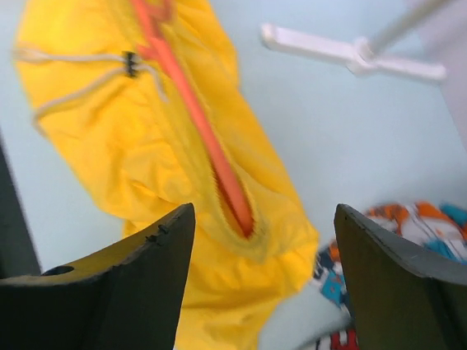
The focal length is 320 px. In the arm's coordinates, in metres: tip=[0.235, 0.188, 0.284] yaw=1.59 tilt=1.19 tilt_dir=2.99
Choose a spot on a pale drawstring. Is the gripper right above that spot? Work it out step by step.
Pale drawstring: pixel (30, 55)
Going straight down, the gripper lands at: (181, 242)
Error right in the picture ~ -0.177 m
Error up in the picture ~ 0.189 m
Picture right, in the arm's axes = (cos(yaw), sin(yaw)) = (cos(1.59), sin(1.59)) = (-0.019, 1.000)
Picture up, in the arm's axes = (-sin(yaw), cos(yaw)) = (-1.000, -0.019)
Move = error right * picture right + error up * picture up = -0.177 * (-0.019, 1.000) + 0.189 * (-1.000, -0.019) = (-0.186, -0.181) m
Target = tip + move = (0.235, 0.188) + (-0.186, -0.181) = (0.049, 0.007) m
Length of the move = sqrt((-0.186)**2 + (-0.181)**2) = 0.260 m
Lined up (within 0.02 m)? 0.260 >= 0.02, so no
